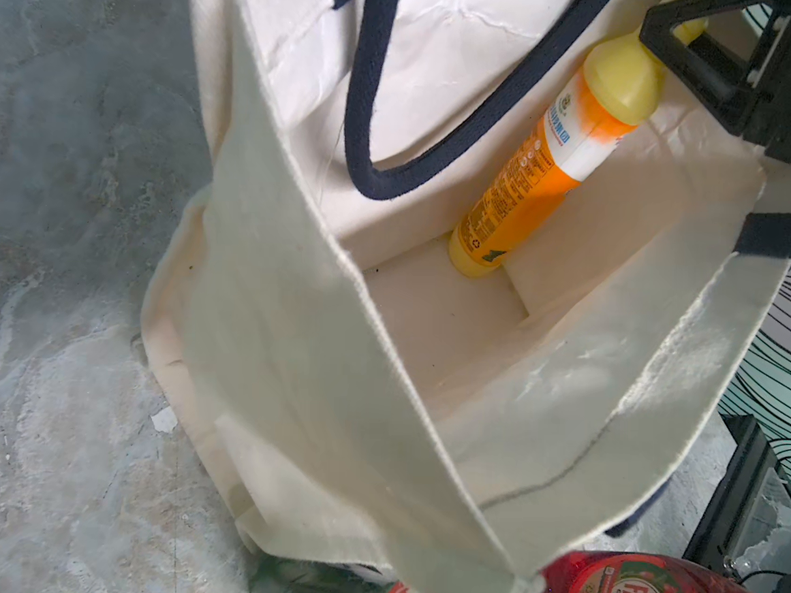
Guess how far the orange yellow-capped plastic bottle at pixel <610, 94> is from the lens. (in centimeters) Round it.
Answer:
about 28 cm
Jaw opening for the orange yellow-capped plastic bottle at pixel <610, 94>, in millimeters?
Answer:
about 47 mm
